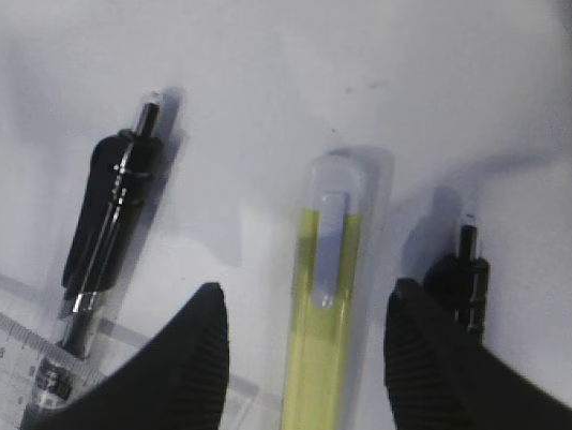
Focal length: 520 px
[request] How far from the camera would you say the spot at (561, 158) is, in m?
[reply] About 0.126 meters.
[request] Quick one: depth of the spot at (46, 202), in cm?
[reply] About 15.0 centimeters.
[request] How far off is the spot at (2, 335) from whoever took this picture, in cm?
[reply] About 15.2 centimeters.
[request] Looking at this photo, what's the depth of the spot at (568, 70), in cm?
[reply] About 12.0 centimeters.
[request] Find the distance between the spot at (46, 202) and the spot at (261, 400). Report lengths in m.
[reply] About 0.083 meters.
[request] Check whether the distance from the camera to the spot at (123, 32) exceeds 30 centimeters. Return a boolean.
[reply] False
